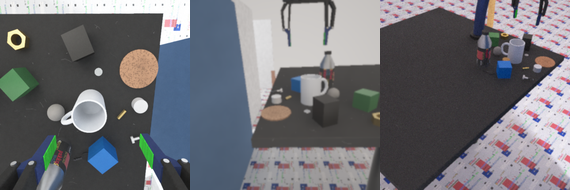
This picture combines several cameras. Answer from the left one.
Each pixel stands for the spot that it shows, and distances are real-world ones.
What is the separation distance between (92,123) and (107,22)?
233mm

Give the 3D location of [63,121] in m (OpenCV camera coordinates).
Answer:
(-0.069, 0.058, 0.287)

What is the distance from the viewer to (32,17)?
30.5 centimetres

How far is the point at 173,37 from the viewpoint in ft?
3.681

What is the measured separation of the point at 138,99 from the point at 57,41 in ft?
0.789

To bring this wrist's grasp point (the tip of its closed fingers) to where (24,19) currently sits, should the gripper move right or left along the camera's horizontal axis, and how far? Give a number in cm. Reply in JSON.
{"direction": "left", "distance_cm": 16.4}

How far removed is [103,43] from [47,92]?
0.187 meters

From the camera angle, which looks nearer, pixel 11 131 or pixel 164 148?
pixel 11 131

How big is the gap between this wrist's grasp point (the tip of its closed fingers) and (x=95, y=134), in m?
0.223

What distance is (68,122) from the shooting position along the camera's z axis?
0.279 m

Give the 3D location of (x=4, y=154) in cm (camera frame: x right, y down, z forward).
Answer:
(-26.8, 17.6, 39.6)

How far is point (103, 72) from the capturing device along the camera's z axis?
0.335 meters

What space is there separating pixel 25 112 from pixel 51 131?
86 mm

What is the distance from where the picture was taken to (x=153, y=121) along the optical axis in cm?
112.3

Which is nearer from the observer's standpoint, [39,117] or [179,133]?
[39,117]

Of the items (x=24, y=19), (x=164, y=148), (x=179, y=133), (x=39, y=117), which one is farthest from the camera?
(x=164, y=148)

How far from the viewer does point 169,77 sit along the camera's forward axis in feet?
2.879

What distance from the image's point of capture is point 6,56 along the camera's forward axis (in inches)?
12.87

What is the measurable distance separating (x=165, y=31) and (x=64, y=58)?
43.91 inches

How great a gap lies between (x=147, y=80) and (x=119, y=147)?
202 millimetres

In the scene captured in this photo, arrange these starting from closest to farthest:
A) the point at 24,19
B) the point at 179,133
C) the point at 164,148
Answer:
the point at 24,19 → the point at 179,133 → the point at 164,148

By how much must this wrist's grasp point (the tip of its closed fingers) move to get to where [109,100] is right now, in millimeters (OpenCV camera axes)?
(35, -39, 191)

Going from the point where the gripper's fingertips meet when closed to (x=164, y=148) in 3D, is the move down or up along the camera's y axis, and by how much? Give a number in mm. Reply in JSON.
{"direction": "down", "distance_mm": 318}

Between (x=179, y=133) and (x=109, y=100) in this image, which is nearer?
(x=109, y=100)

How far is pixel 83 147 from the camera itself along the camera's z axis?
38.8 centimetres

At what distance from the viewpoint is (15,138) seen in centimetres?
38.3

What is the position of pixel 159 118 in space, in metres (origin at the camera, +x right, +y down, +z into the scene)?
(0.487, 0.178, 1.009)
